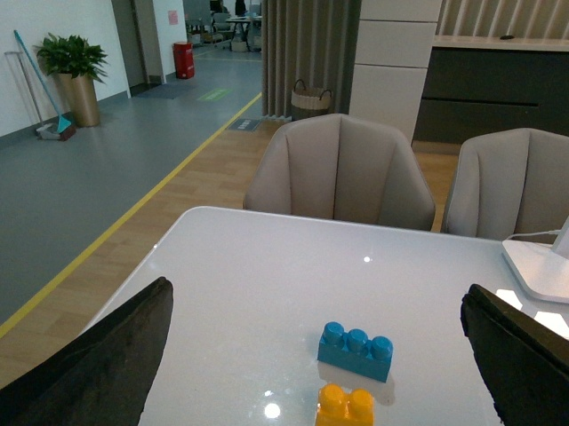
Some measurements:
**Question:** How far does the yellow block near x=347, y=406 sit from the point at x=339, y=305? [millimetres] Reply in plain English.
**Answer:** The 3D distance between the point at x=339, y=305 and the yellow block near x=347, y=406 comes to 215 millimetres.

**Question:** How far does the point at x=418, y=344 sit from the point at x=329, y=135? [millimetres] Reply in plain English.
**Answer:** The 3D distance between the point at x=329, y=135 and the point at x=418, y=344 comes to 508 millimetres.

**Question:** How far does the point at x=499, y=334 sit from the point at x=268, y=374? [millimetres] Reply in plain English.
**Answer:** The 3D distance between the point at x=268, y=374 and the point at x=499, y=334 comes to 435 millimetres.

**Question:** How far does the point at x=356, y=410 sit from the point at x=356, y=240? [millimetres] Reply in plain English.
**Answer:** The 3D distance between the point at x=356, y=240 and the point at x=356, y=410 comes to 443 millimetres.

**Question:** distance from camera to the yellow block near x=347, y=406? [millimetres] Reply in plain English.
**Answer:** The distance from the camera to the yellow block near x=347, y=406 comes out to 381 millimetres.

